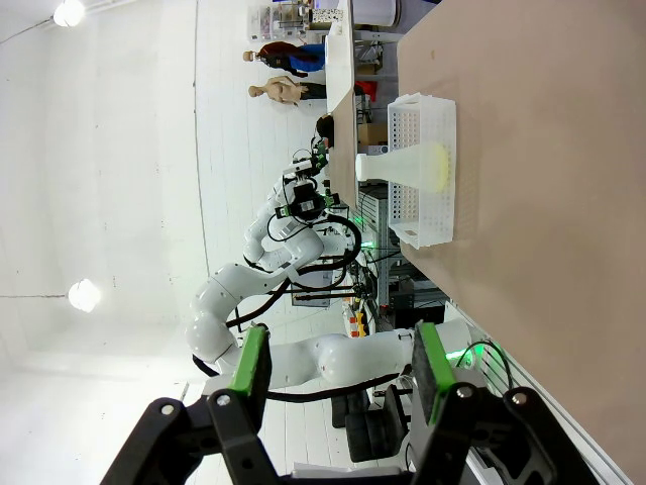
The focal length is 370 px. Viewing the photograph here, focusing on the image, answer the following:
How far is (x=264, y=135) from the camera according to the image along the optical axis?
3.585 meters

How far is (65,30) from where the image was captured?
2.808m

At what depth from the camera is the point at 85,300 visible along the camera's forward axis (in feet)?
11.568

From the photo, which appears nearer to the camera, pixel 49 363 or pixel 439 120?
pixel 439 120

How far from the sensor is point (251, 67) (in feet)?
10.989

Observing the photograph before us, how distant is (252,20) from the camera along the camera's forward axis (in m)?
3.022

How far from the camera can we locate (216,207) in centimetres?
373.2

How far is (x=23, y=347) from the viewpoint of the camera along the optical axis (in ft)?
11.112

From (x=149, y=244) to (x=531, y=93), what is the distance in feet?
13.063

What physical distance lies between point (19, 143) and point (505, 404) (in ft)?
15.585

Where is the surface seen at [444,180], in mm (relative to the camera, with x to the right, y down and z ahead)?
(217, -124, 634)

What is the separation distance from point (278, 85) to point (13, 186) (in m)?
3.283

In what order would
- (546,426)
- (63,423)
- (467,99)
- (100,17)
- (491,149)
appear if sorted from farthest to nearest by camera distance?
(100,17), (63,423), (467,99), (491,149), (546,426)

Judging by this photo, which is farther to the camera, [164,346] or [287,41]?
[164,346]

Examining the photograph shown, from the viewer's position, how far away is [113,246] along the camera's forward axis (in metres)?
3.636

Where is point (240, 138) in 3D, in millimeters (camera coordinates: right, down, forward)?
(-862, -1120, 3561)

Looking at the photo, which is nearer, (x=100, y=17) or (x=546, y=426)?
(x=546, y=426)

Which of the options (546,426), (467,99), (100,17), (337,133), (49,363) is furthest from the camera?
(49,363)

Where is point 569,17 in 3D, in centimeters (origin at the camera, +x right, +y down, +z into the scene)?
(26.9, -25.4, 27.9)

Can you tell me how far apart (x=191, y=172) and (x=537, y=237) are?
366.0 cm

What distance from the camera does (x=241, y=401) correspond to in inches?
3.95

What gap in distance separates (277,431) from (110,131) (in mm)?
3390

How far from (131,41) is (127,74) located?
1.196 ft
